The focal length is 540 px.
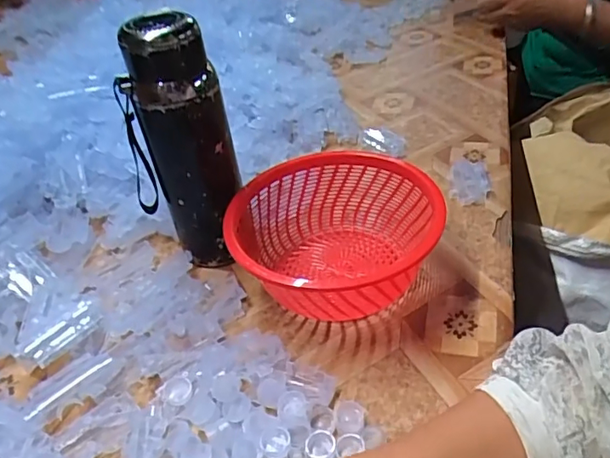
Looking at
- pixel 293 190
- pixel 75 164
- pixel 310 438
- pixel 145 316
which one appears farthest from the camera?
pixel 75 164

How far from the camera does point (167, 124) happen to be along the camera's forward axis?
446 mm

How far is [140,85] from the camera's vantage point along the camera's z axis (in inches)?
17.43

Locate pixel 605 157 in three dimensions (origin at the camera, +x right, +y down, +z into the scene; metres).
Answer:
(0.397, -0.095, 0.691)

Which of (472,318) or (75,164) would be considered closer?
(472,318)

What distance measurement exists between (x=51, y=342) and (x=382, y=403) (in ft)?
0.886

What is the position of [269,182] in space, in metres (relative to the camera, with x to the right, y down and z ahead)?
(-0.034, -0.044, 0.520)

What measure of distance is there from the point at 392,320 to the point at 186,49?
27.6 cm

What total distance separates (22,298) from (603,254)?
2.146 ft

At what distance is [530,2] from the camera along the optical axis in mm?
844

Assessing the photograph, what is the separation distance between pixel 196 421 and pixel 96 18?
0.645 meters

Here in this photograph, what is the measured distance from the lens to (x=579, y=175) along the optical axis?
69.8 cm

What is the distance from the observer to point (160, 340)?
1.509 ft

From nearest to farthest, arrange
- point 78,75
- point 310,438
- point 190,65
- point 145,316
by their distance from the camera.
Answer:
point 310,438, point 190,65, point 145,316, point 78,75

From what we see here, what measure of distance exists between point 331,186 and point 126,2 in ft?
1.450

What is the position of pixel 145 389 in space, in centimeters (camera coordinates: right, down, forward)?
(-12.7, 12.7, 43.8)

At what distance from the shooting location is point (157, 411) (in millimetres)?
395

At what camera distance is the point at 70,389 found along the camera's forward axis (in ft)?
1.349

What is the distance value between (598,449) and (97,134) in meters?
0.573

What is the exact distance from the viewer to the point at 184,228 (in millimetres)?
520

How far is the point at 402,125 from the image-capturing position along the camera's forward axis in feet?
2.325

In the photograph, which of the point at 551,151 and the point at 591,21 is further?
the point at 591,21

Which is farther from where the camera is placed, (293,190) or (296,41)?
(296,41)
